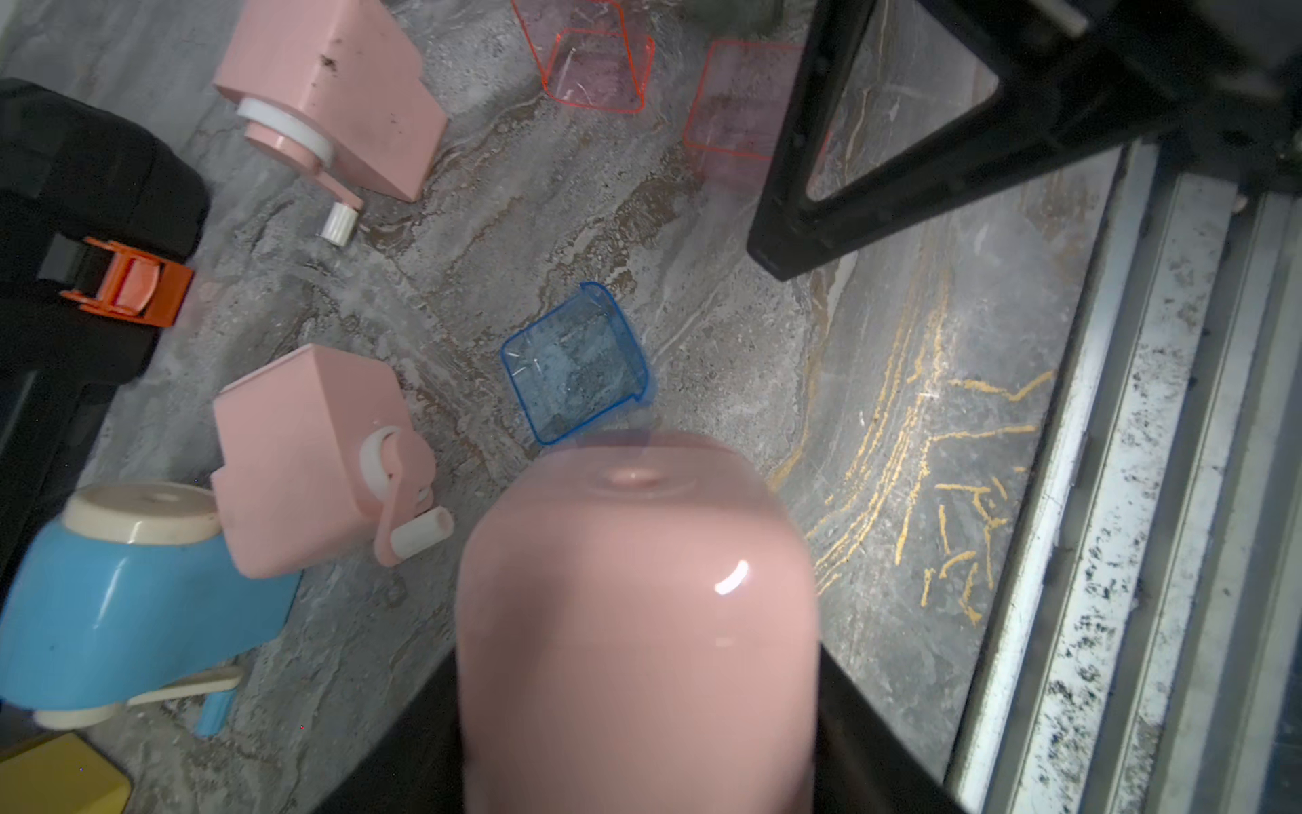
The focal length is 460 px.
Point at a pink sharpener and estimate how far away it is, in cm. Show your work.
Position in the image: (323, 481)
Opposite edges: (287, 355), (345, 550)
Size in pixels = sqrt((345 - 287)**2 + (550 - 355)**2) = 203 px
Real size ~ 7.9 cm
Depth = focal length * real size / size in pixels = 460 * 7.9 / 203 = 17.9 cm
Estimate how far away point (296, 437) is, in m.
0.18
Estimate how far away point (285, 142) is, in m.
0.19
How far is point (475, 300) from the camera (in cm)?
23.8
